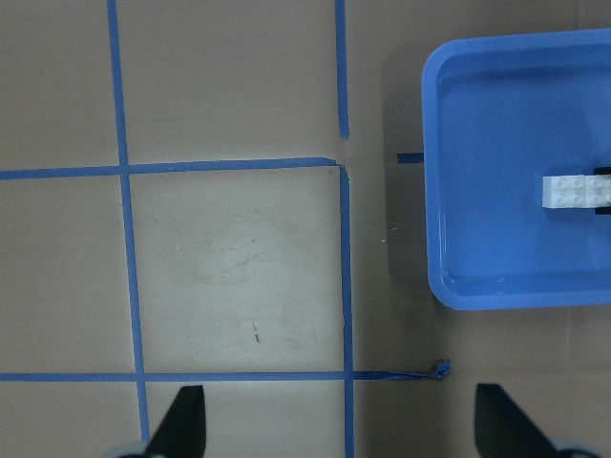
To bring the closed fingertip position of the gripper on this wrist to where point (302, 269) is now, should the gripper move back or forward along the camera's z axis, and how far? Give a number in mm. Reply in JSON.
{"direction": "forward", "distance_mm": 326}

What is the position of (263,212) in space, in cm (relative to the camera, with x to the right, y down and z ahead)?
(-4.8, -2.0, 48.2)

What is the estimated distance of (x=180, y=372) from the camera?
0.509 m

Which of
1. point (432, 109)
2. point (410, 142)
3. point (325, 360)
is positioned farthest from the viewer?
point (325, 360)

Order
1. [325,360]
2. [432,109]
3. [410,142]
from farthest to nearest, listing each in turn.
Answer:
[325,360] > [410,142] > [432,109]

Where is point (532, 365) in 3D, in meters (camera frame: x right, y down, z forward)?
(0.245, 0.148, 0.483)

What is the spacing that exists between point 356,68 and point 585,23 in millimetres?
231

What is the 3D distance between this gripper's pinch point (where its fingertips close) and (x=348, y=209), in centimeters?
32.7

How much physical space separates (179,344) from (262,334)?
9.7 centimetres

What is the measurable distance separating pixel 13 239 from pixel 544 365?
0.609 meters

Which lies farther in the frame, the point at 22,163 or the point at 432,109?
the point at 22,163

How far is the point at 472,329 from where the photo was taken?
1.582 feet

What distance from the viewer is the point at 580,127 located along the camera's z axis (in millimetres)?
450

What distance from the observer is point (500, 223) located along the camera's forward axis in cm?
46.6

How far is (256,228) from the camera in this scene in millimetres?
484

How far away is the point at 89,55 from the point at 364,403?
485 millimetres

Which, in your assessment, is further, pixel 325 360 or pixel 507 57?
pixel 325 360

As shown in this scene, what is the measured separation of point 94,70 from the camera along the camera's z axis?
47.5cm

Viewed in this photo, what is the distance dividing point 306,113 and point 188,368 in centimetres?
31.6

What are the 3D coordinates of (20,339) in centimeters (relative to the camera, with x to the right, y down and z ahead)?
(-33.6, 12.7, 51.6)

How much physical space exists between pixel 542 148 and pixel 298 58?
0.268 metres

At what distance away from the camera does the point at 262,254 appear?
19.19 inches

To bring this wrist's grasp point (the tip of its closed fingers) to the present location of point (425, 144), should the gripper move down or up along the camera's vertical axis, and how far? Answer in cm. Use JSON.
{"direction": "up", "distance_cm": 14.2}

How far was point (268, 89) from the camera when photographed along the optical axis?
0.466m

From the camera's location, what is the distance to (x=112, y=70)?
47.4 centimetres

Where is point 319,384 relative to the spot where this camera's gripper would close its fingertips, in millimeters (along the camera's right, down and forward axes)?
(0, 116, 340)
